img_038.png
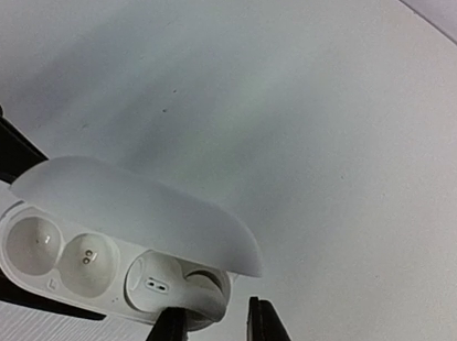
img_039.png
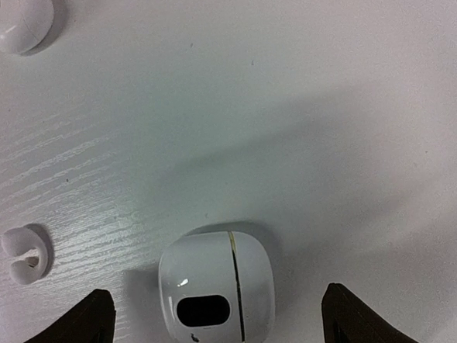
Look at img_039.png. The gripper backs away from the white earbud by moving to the right.
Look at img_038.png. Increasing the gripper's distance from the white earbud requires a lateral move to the right.
